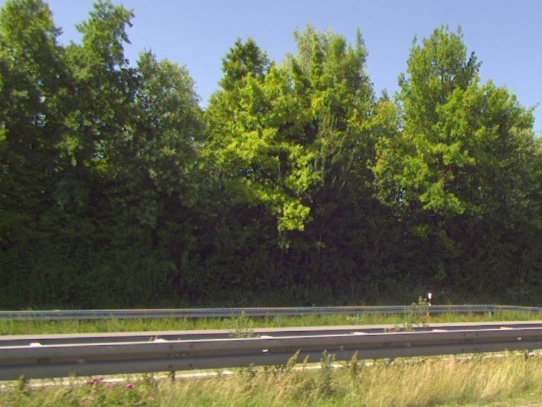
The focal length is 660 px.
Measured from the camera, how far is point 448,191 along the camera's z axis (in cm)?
3454

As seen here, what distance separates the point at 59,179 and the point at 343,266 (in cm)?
1475

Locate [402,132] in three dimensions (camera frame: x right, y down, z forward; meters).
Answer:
(7.13, -3.62, 35.44)

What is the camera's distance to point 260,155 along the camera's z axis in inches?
1261

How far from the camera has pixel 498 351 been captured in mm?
8751

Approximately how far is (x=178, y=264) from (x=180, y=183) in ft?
11.8

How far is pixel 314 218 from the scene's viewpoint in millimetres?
32904

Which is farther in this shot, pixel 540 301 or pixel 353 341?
pixel 540 301

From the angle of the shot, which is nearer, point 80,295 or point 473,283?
point 80,295

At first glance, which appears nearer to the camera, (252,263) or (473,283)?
(252,263)

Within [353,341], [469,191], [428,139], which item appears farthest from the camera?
[469,191]

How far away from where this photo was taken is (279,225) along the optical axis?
3151cm

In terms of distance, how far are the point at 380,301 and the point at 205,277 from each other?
916cm

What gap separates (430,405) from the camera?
271 inches

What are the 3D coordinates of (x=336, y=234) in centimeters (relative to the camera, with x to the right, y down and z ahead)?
(357, 161, 3531)

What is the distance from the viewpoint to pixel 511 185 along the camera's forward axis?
36.1m

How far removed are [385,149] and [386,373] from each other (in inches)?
1128

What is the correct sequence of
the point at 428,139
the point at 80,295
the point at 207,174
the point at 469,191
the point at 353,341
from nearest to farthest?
the point at 353,341
the point at 80,295
the point at 207,174
the point at 428,139
the point at 469,191

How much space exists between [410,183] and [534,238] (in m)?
9.59

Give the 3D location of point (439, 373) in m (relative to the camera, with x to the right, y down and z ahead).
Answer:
(2.06, 1.98, 7.80)

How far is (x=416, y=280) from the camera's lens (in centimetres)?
3574

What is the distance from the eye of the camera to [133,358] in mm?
6769

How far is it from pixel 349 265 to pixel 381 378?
27891mm
